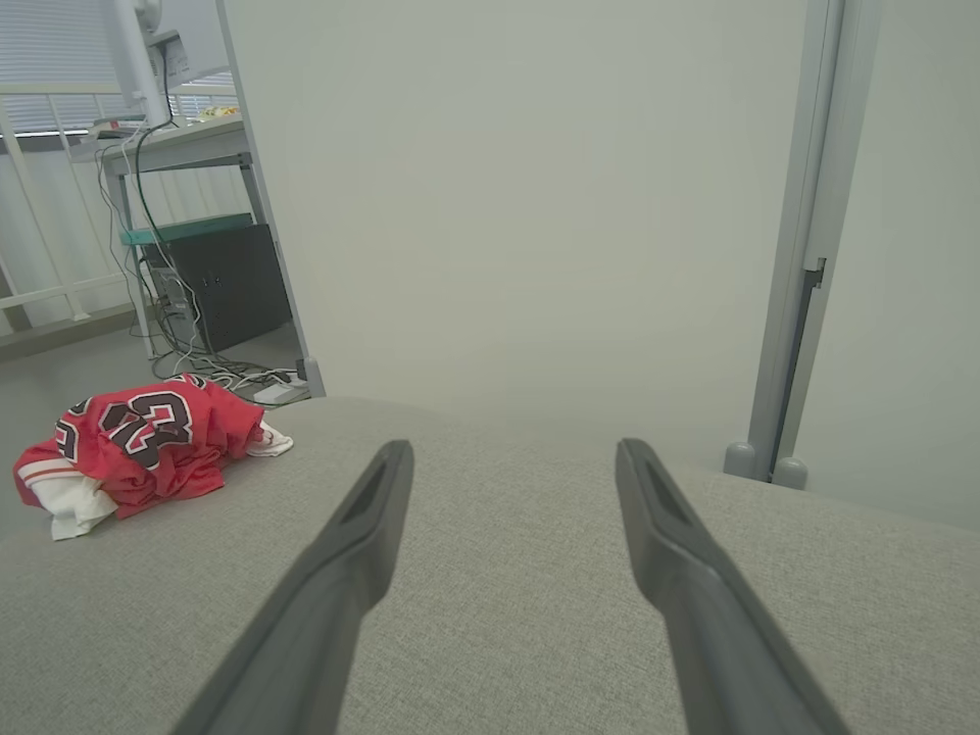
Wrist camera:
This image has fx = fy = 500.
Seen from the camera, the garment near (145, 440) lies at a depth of 41.3 centimeters.
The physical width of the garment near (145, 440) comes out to 10.0 centimeters.
